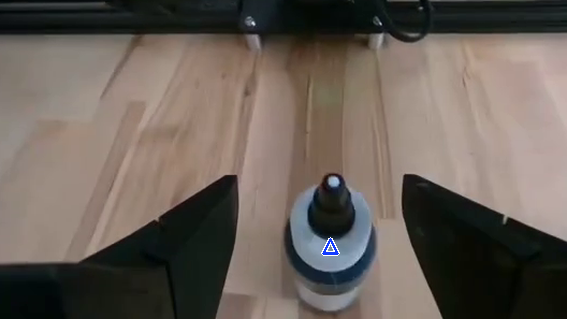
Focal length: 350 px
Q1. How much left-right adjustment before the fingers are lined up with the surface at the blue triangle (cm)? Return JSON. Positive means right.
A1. {"right_cm": 0.2}

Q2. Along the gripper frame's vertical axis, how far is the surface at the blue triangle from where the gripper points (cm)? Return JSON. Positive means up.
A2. {"up_cm": -1.8}

